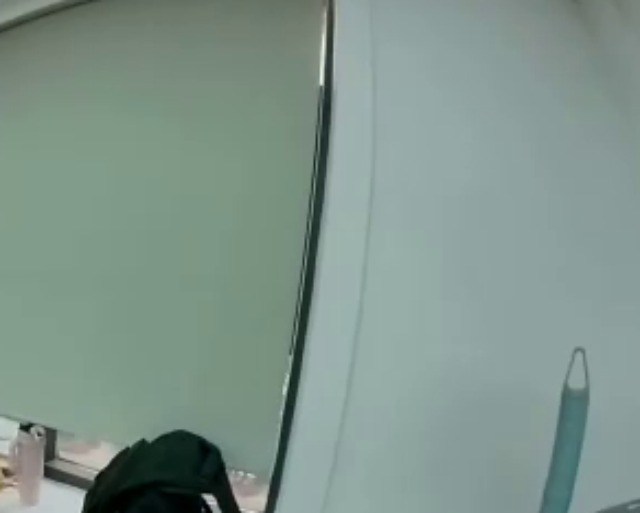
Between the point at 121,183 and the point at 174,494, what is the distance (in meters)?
0.973

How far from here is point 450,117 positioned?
0.914 metres

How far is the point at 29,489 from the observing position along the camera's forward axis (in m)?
0.563

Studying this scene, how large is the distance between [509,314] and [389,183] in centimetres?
40.9

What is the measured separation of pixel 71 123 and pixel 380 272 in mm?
1211

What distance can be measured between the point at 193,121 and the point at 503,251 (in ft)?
3.197

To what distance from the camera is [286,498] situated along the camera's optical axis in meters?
0.598

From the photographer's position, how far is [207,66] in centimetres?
115.3

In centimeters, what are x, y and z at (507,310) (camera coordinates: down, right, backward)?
(10.2, 44.4, -78.0)

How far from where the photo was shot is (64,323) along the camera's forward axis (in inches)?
33.56

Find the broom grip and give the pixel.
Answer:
(568, 446)

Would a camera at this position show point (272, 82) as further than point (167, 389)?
Yes

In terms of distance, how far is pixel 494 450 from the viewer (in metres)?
0.685

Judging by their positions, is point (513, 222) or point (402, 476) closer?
point (402, 476)

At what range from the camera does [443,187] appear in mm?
849

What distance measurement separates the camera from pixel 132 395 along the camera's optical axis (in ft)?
2.680

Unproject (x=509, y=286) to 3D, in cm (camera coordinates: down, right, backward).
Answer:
(4.8, 45.2, -79.8)
